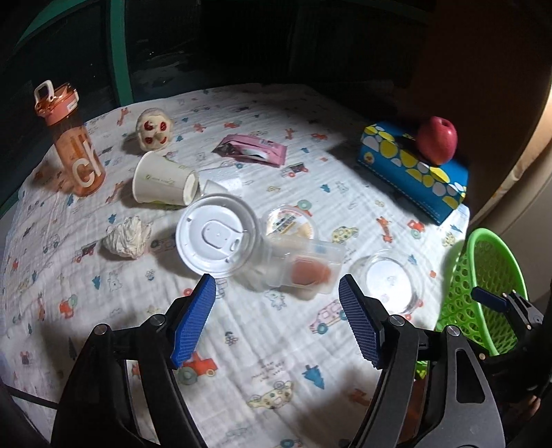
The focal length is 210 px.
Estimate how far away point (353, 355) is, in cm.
18.6
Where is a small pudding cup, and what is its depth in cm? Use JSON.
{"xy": [288, 221], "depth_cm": 25.3}
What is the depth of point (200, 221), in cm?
22.4
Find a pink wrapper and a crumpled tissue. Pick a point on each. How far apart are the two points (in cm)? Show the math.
Pink wrapper: pixel (252, 150), depth ≈ 34.8 cm
Crumpled tissue: pixel (128, 236), depth ≈ 19.6 cm
Gap across the image ≈ 18.7 cm
Depth gap = 34.8 - 19.6 = 15.2 cm
Distance = √(gap across the image² + depth gap²) = √(18.7² + 15.2²) = 24.1 cm
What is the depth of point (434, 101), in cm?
31.6
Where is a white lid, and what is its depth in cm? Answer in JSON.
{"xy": [217, 238], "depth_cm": 23.4}
